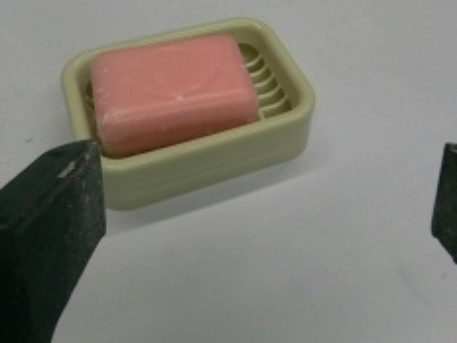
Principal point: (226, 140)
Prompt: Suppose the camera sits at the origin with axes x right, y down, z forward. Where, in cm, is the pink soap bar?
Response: (-2.6, -2.6, 20.4)

